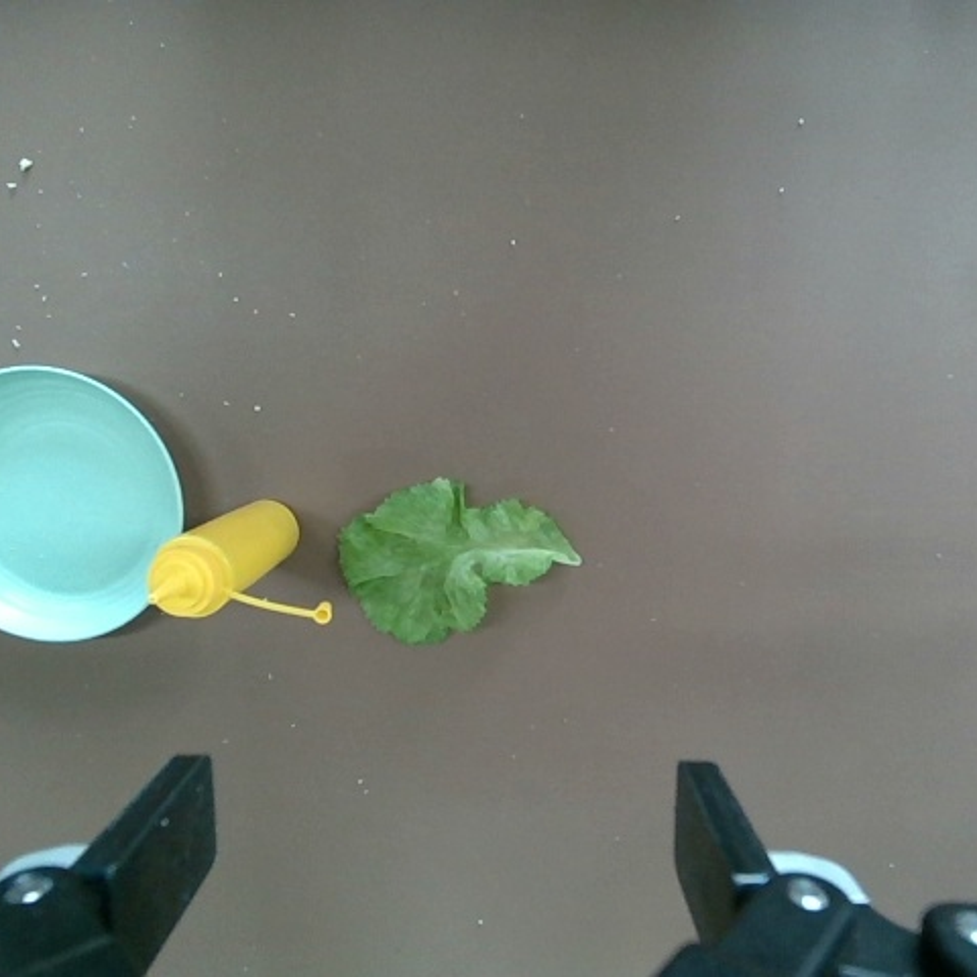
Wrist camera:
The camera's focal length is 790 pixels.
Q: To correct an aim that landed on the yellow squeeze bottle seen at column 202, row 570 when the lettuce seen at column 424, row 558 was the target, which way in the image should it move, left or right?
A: right
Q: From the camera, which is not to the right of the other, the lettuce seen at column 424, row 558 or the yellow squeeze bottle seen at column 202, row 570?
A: the yellow squeeze bottle
